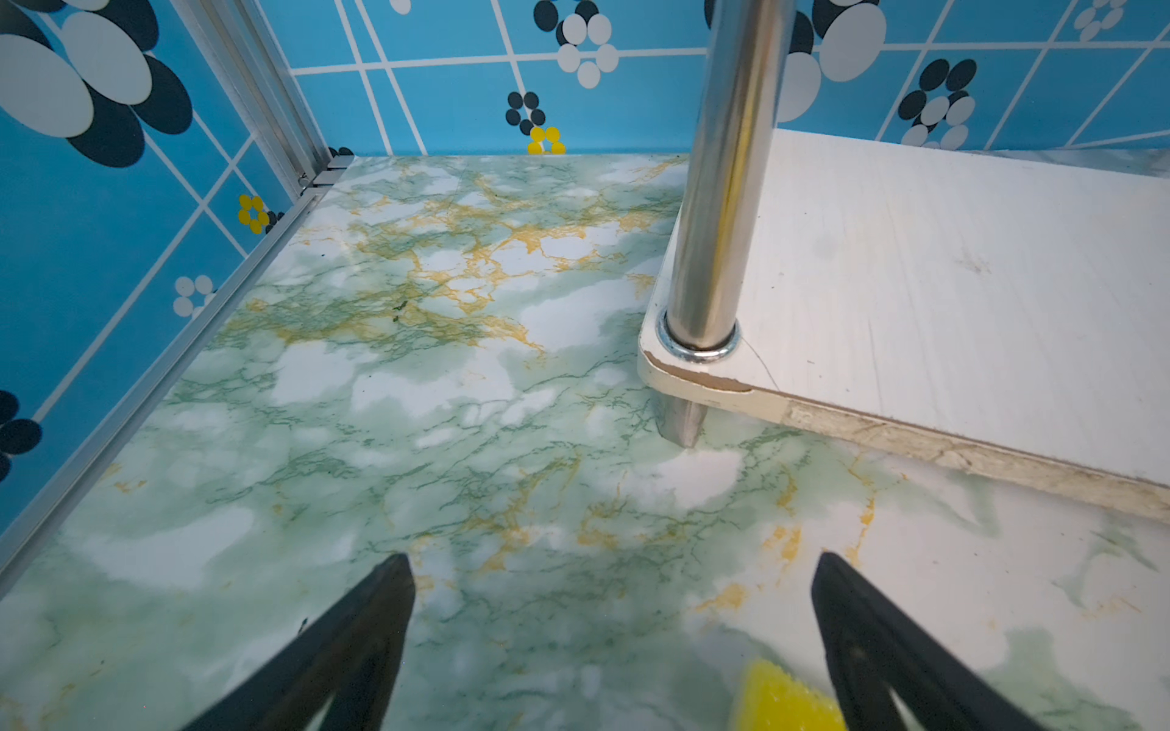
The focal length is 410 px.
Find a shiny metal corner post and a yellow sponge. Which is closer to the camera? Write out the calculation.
Shiny metal corner post: at (753, 24), depth ~ 8.0 cm
Yellow sponge: at (777, 704), depth ~ 12.2 cm
Depths: 8.0 < 12.2
Answer: shiny metal corner post
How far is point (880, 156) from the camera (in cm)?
24.0
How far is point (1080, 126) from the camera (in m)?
0.417
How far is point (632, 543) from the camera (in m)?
0.169
